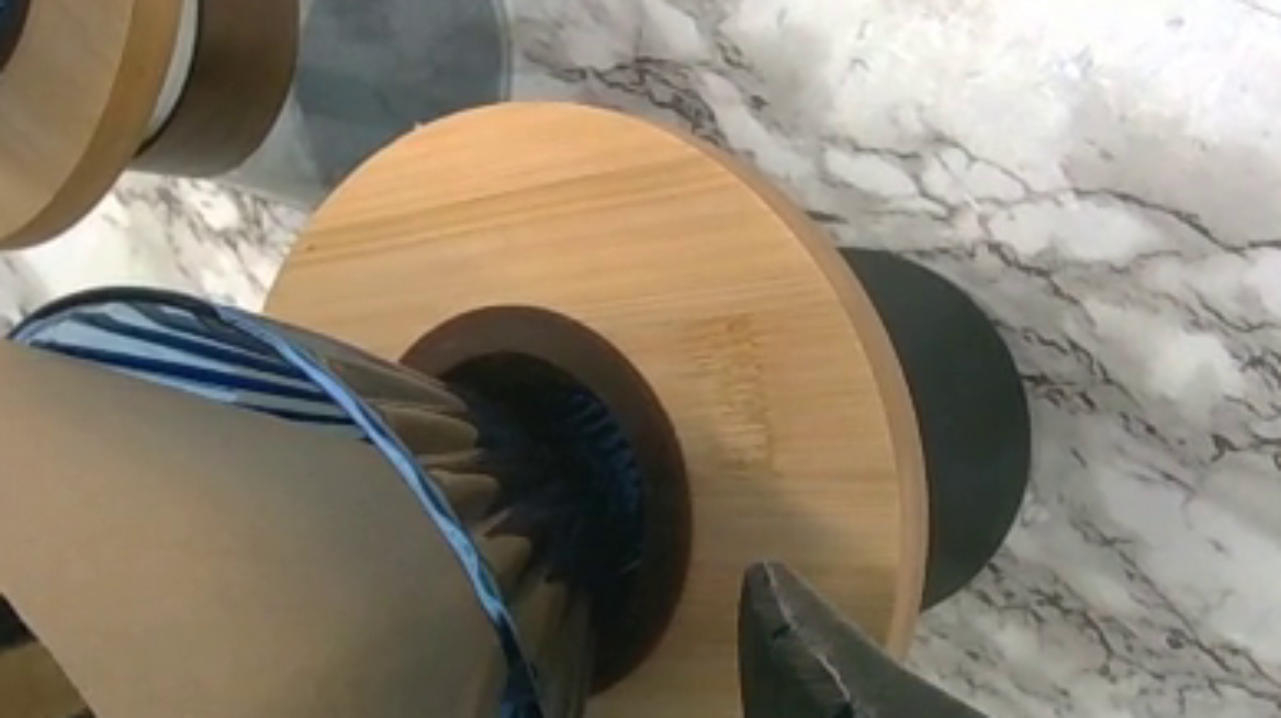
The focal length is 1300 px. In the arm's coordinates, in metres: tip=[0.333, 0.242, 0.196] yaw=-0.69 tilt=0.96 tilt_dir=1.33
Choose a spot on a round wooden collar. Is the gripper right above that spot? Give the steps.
Round wooden collar: at (574, 212)
Spot straight below the gripper: (539, 590)
Gap right in the picture ≈ -0.017 m, ignoring height (the point only appears right of the landing spot because of the viewpoint)
Gap up in the picture ≈ 0.048 m
Picture right, in the arm's axes = (cos(yaw), sin(yaw)) = (cos(-0.69), sin(-0.69)) = (0.771, -0.637)
Picture up, in the arm's axes = (-sin(yaw), cos(yaw)) = (0.637, 0.771)
Move = gap right · picture right + gap up · picture up = -0.017 · (0.771, -0.637) + 0.048 · (0.637, 0.771) = (0.017, 0.048) m
New position = tip + move = (0.333, 0.242) + (0.017, 0.048) = (0.350, 0.290) m
Length of the move = √(0.017² + 0.048²) = 0.051 m
Lined up (within 0.02 m)? 0.051 ≥ 0.02, so no
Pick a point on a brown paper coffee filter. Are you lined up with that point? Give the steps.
Brown paper coffee filter: at (261, 617)
Spot straight below the gripper: (539, 590)
Gap right in the picture ≈ 0.003 m
Gap up in the picture ≈ 0.004 m
Picture right, in the arm's axes = (cos(yaw), sin(yaw)) = (cos(-0.69), sin(-0.69)) = (0.771, -0.637)
Picture up, in the arm's axes = (-sin(yaw), cos(yaw)) = (0.637, 0.771)
Move = gap right · picture right + gap up · picture up = 0.003 · (0.771, -0.637) + 0.004 · (0.637, 0.771) = (0.005, 0.001) m
New position = tip + move = (0.333, 0.242) + (0.005, 0.001) = (0.338, 0.243) m
Length of the move = √(0.005² + 0.001²) = 0.005 m
Lined up (within 0.02 m)? 0.005 < 0.02, so yes
